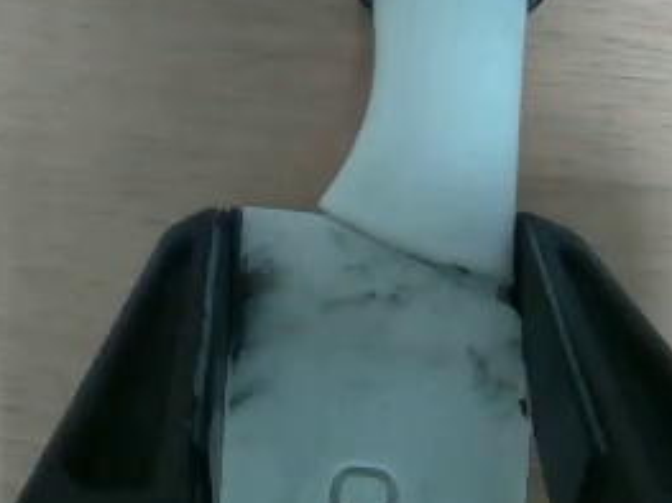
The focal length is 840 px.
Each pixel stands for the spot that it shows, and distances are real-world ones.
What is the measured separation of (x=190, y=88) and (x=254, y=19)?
1.8 centimetres

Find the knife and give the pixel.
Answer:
[389,404]

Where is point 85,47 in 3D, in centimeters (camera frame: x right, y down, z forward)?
(-4.6, -3.7, 15.0)

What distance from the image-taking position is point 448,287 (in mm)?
130

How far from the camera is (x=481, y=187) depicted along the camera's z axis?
13.5 centimetres

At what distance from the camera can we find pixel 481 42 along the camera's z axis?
0.138 m

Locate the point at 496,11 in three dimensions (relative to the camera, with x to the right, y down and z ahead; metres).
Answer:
(0.026, -0.040, 0.138)

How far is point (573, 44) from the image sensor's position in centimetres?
15.3

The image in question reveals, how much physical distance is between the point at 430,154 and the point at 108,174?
5.7 cm

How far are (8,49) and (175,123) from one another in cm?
3.4

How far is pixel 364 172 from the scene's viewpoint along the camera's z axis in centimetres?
13.4

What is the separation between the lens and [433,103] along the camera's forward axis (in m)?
0.136

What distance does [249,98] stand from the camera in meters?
0.149

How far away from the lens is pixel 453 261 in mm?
131
